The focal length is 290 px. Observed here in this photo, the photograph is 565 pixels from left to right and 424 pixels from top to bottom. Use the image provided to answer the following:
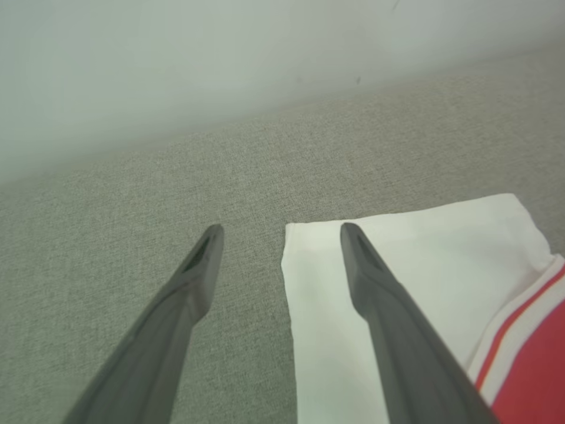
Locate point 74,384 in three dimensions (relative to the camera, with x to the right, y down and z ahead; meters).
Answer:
(-0.106, 0.087, 0.135)

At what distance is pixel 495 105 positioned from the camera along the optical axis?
0.851 feet

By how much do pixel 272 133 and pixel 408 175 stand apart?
113 millimetres

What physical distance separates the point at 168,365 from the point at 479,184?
22.2cm

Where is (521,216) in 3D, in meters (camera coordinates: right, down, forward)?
(0.155, 0.003, 0.183)

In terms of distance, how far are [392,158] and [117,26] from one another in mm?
277

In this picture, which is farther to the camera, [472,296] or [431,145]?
[431,145]

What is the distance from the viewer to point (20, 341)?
0.487ft

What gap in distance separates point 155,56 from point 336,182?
0.789 ft

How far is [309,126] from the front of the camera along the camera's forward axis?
24.9 cm

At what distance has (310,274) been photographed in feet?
0.536

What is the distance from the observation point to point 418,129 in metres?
0.241

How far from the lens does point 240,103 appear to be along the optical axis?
375 millimetres

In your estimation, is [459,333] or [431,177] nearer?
[459,333]

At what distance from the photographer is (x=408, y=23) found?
1.214 ft

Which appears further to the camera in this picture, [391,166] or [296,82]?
[296,82]

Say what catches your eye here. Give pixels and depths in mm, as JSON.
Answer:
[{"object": "white sleeve", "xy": [419, 264], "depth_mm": 164}]

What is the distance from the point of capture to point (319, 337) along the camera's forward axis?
5.71 inches
